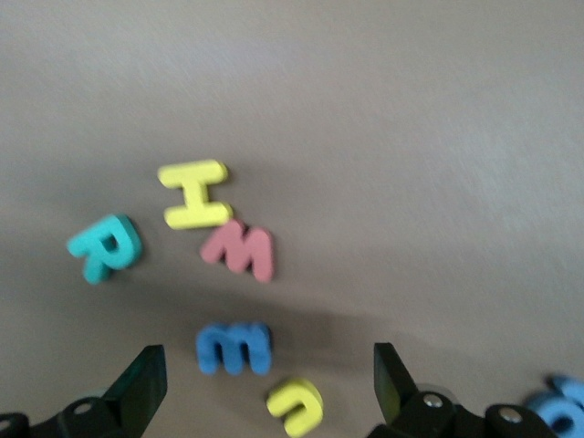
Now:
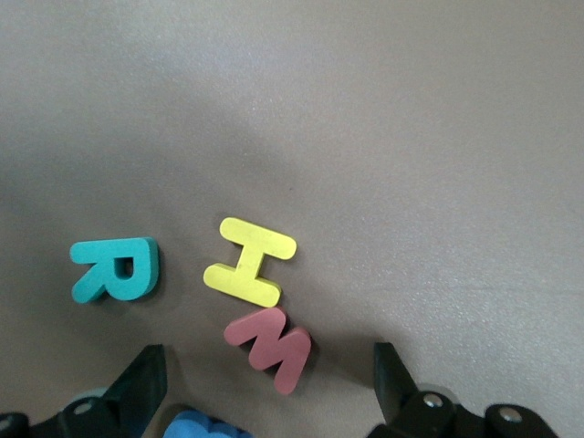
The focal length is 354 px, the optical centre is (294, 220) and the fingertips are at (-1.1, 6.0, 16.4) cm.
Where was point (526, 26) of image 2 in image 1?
out of view
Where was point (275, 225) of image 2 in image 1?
[199, 158]
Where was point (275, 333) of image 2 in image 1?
[238, 239]
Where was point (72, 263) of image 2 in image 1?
[73, 256]
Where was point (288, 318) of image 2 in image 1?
[245, 225]
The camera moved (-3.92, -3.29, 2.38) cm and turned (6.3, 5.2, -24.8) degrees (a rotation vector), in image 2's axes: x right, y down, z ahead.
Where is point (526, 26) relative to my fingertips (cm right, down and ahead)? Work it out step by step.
Same point in image 1: out of view, so can't triangulate
Estimated depth ≈ 14.9 cm
Right of the camera ≈ 9.9 cm
Down from the camera ≈ -8.3 cm
Offset = (right, down, depth) - fingertips = (9.9, -8.3, 14.9) - (-1.1, 6.0, 16.4) = (11.0, -14.3, -1.5) cm
Between the fingers? no
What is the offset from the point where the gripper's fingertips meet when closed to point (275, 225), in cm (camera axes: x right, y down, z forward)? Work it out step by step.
Same point in image 1: (199, 158)
Lens distortion: small
Without the rotation = (199, 158) rotated by (-6.3, -5.2, 24.8) degrees = (194, 154)
Shift in x = 194 - 275 = -81 px
Pixels from centre = 194 - 294 = -100 px
Depth = (focal length * move right - pixels from centre * move ahead) / shift = (354 * (-3.92) - (-100) * 2.38) / (-81) = (-1387.68 - (-238)) / (-81) = -1149.68 / (-81) = 14.2 cm
Right of the camera = (x - centre x) * depth / focal length = (275 - 294) * 14.2 / 354 = -0.8 cm
Down from the camera = (y - centre y) * depth / focal length = (225 - 220) * 14.2 / 354 = 0.2 cm
Offset = (right, down, depth) - fingertips = (-0.8, 0.2, 14.2) - (-1.1, 6.0, 16.4) = (0.3, -5.8, -2.2) cm
Between the fingers? no
